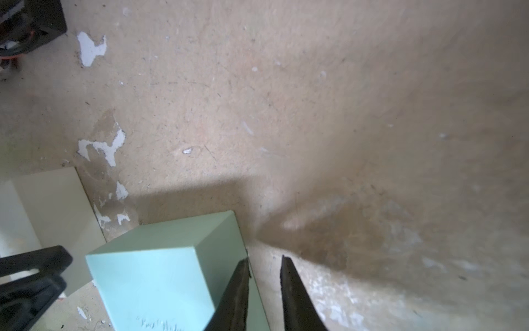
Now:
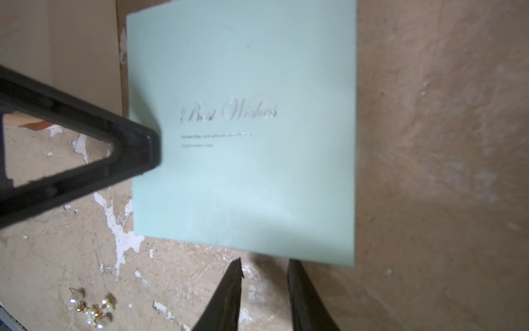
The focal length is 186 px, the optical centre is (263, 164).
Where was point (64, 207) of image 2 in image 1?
[101, 321]
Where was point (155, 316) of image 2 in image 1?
out of view
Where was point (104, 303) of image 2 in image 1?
out of view
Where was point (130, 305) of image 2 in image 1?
out of view
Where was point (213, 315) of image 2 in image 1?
on the gripper
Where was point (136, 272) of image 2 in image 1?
out of view
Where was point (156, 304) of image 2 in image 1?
out of view
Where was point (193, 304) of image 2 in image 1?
out of view
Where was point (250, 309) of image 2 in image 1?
out of view
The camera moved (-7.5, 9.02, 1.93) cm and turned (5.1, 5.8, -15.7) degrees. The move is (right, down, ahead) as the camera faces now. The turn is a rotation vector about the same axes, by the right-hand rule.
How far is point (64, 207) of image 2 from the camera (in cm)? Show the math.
Match in image 1: (101, 321)
Lens distortion: small, but non-square pixels can throw off triangulation
Depth by eye ≈ 15.4 cm
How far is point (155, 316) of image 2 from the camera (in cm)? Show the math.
Match in image 1: out of view, so can't triangulate
Depth by eye ≈ 13.1 cm
